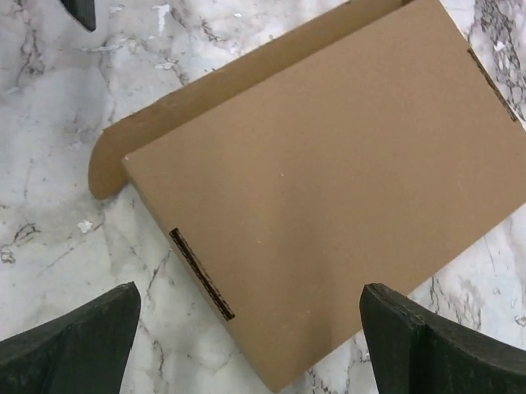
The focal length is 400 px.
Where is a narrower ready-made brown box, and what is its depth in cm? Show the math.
Pixel: (339, 160)
Edge pixels: (237, 60), (411, 290)
Apparent span = sqrt((411 - 237)**2 + (290 - 60)**2) = 288 px
Real span ~ 15.0 cm
Depth = focal length * real span / apparent span = 400 * 15.0 / 288 = 20.8 cm
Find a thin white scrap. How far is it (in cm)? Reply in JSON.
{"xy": [85, 226], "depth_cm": 20.8}
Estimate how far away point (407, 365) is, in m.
0.10
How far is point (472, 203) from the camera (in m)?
0.21
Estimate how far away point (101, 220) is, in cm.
21.0
